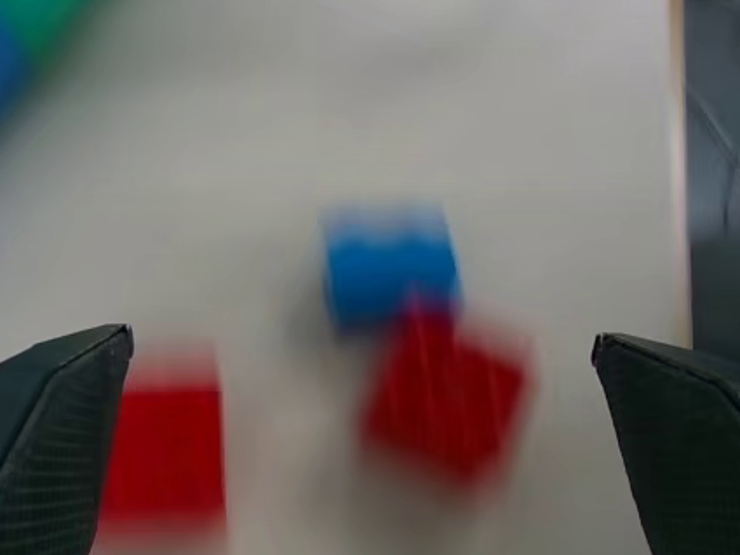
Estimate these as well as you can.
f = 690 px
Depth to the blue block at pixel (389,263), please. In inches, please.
6.9 in
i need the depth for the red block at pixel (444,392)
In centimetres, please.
15.1 cm
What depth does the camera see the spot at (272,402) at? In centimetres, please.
16.6 cm
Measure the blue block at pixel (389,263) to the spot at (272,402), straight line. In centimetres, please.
4.6 cm
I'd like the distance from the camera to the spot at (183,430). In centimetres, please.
14.0 cm
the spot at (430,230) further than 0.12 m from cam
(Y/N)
Y
